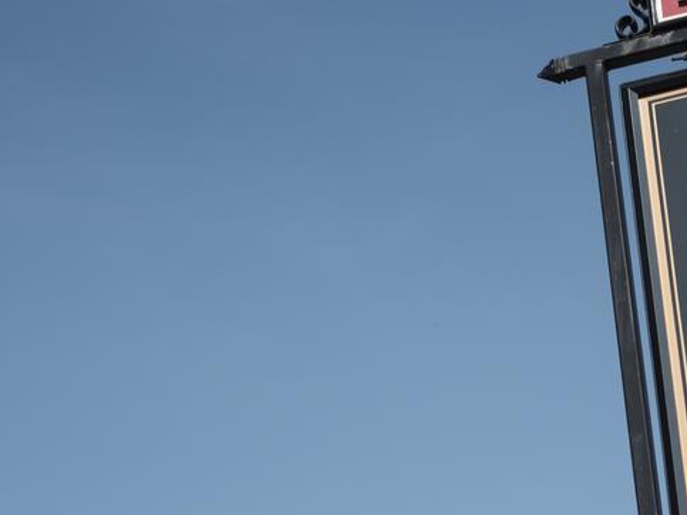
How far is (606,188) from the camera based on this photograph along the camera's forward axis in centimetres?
910

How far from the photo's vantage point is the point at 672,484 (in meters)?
8.33

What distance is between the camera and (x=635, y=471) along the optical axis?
8.44 meters

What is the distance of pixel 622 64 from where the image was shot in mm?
9395

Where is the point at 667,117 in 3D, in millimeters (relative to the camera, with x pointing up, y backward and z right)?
(625, -9225, 1439)

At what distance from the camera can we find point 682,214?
8943 mm

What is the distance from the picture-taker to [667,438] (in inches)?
331

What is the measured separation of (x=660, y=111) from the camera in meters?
9.25

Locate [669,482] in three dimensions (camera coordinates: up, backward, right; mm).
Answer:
(-912, -8348, 1316)

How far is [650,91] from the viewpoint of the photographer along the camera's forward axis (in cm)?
932

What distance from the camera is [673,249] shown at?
8.85m

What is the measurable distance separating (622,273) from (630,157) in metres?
0.62

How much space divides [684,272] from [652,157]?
2.04 feet

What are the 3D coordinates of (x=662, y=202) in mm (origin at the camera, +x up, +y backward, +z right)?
(240, -8992, 1380)

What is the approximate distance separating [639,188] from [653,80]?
0.56 metres
